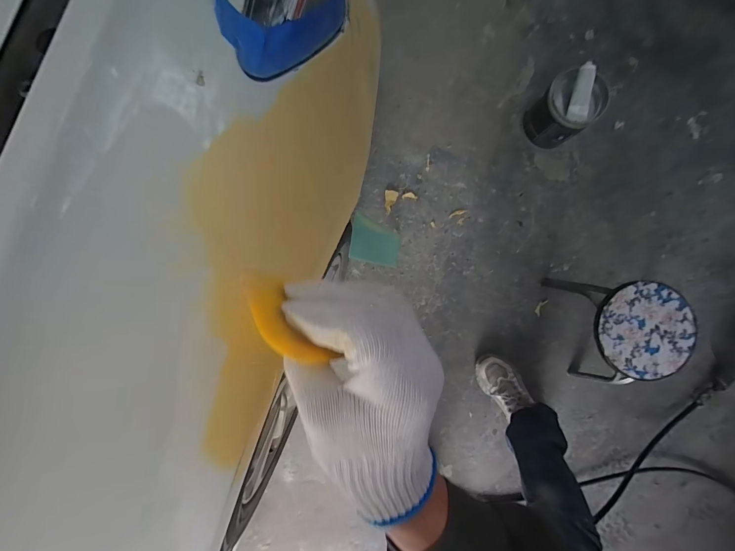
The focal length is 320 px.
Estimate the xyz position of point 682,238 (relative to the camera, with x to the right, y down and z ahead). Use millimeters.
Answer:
(963, -112, 973)

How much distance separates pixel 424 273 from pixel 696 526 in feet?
3.496

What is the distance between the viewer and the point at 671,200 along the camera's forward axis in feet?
3.290

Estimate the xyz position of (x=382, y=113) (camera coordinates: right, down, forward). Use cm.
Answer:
(4.4, -47.9, 94.1)

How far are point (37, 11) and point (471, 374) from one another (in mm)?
997

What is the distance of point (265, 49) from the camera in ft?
0.662

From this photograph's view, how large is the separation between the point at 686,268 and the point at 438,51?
3.253 ft

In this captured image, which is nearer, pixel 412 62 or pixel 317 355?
pixel 317 355

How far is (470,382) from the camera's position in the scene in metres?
0.932

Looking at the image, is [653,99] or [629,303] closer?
[629,303]

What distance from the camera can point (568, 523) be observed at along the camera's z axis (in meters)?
0.495

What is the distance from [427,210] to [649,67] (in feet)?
2.642

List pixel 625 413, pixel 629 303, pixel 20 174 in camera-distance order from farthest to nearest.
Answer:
pixel 625 413 → pixel 629 303 → pixel 20 174

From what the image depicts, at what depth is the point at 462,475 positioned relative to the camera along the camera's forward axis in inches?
37.61

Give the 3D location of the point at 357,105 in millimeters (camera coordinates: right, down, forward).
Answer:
(-11, -190, 356)

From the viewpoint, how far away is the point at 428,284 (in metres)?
0.946

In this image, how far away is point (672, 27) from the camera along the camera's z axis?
3.003 ft

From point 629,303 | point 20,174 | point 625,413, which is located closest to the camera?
point 20,174

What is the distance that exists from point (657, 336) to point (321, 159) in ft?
2.853

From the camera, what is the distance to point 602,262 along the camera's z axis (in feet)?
3.146

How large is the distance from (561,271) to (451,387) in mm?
473

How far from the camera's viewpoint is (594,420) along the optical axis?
940 millimetres

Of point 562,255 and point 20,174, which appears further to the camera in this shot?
point 562,255
